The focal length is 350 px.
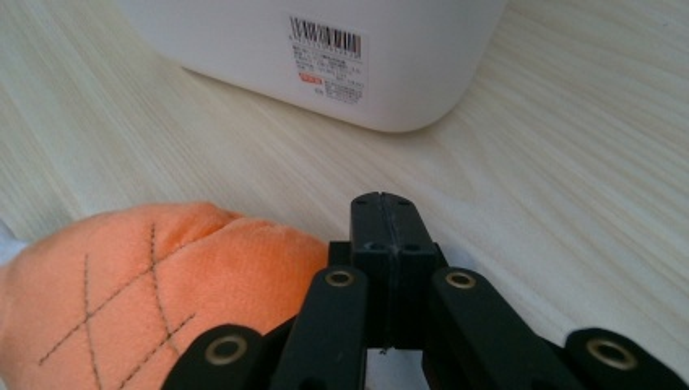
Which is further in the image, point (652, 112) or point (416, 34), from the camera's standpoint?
point (652, 112)

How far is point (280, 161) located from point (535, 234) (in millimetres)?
117

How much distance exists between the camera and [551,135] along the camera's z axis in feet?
0.540

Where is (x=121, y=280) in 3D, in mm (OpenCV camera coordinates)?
(-67, 26, 106)

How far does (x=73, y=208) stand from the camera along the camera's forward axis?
0.534 feet

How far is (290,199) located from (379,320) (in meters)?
0.089

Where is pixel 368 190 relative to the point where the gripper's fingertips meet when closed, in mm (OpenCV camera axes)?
(2, -11, 47)

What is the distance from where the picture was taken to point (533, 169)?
159 mm

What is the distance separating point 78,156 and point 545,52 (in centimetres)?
24.3

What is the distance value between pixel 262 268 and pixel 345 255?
0.069 ft

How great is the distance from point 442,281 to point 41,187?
193 mm

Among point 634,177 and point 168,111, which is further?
point 168,111

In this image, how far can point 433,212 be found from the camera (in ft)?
0.503

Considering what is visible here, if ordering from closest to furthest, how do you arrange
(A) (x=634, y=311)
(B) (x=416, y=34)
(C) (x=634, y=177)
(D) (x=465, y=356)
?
(D) (x=465, y=356)
(B) (x=416, y=34)
(A) (x=634, y=311)
(C) (x=634, y=177)

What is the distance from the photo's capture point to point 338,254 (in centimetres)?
9.2

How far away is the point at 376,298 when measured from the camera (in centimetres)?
8.0

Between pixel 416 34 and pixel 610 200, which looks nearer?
pixel 416 34

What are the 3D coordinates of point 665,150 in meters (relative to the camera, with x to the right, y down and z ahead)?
(0.146, -0.021, 0.159)

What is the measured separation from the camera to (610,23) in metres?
0.189

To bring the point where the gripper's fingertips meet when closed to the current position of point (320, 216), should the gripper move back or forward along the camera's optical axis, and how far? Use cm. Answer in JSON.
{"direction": "forward", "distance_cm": 4.3}

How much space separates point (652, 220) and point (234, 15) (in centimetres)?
18.5

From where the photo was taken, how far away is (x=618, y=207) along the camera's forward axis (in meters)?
0.150

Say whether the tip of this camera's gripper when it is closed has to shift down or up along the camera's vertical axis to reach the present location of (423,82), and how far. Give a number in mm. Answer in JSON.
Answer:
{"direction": "up", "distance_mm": 49}

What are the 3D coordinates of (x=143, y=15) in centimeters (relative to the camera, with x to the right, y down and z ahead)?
(-8.4, -7.6, 14.8)

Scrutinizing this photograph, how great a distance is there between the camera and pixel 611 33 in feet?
0.610

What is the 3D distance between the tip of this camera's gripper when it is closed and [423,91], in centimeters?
5.5

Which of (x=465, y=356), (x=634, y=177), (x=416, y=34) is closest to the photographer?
(x=465, y=356)
